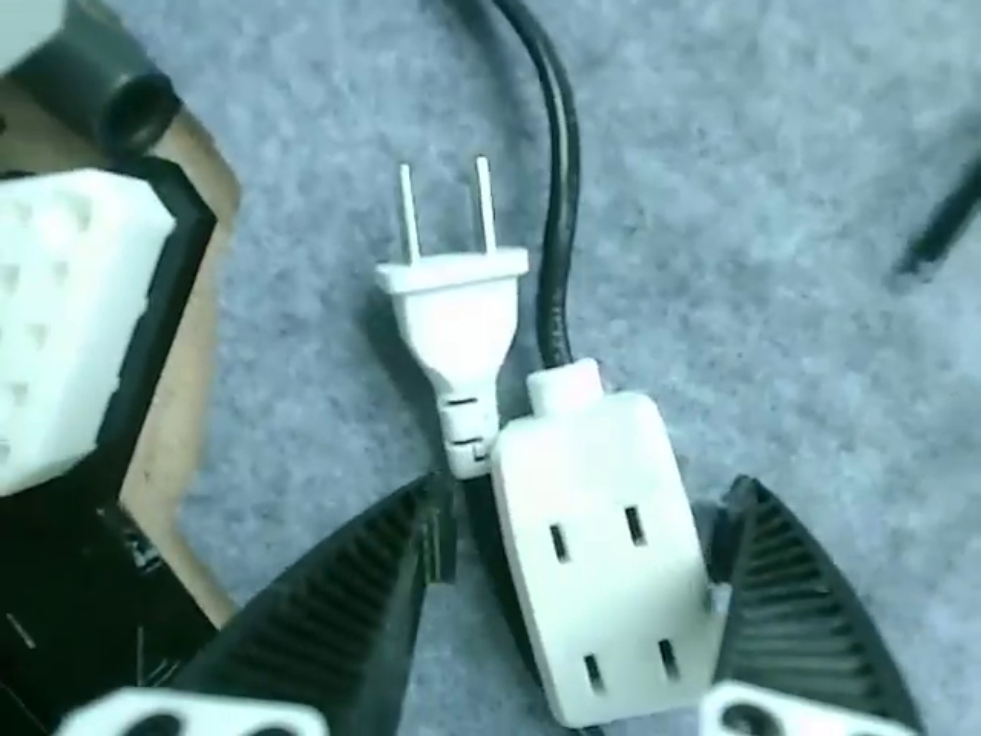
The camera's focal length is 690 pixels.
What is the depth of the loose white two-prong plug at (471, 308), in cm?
11.3
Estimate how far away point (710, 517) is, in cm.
12.0
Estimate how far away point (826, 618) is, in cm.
8.8
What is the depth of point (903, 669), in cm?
11.8
